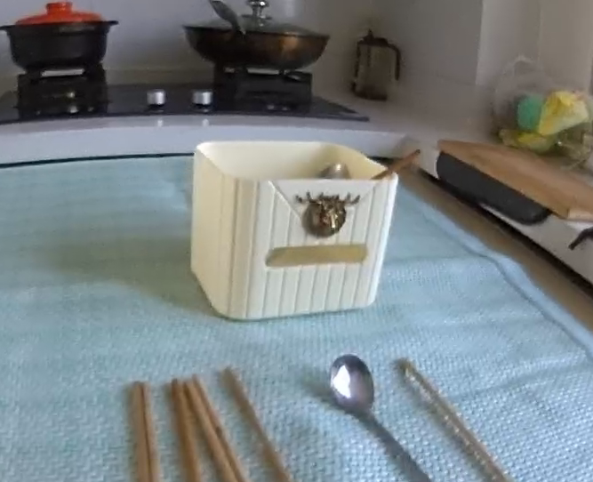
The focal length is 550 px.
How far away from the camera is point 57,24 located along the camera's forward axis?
0.946m

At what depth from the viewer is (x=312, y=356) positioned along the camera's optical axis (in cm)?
42.5

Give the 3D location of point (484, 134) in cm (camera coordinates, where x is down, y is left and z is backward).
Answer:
(-25.0, -43.8, -119.5)

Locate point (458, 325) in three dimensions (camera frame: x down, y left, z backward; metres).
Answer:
(0.076, -0.161, -0.520)

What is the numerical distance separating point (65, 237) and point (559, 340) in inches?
21.69

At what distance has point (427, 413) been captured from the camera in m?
0.388

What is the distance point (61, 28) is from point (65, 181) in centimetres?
40.6

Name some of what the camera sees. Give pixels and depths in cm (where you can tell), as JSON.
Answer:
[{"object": "light teal woven mat", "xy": [19, 317], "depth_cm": 42.4}, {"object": "spoon bowl", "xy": [334, 172]}]

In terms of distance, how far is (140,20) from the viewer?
1.318 meters

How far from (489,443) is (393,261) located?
289mm

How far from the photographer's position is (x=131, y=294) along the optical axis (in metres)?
0.482

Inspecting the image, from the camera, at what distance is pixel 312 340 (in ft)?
1.469

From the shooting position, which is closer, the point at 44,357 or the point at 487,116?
the point at 44,357

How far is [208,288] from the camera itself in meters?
0.491

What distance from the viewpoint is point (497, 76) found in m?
1.162

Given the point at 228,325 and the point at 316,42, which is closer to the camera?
the point at 228,325

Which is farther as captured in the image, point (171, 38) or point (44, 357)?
point (171, 38)

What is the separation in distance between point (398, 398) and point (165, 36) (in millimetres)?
1231
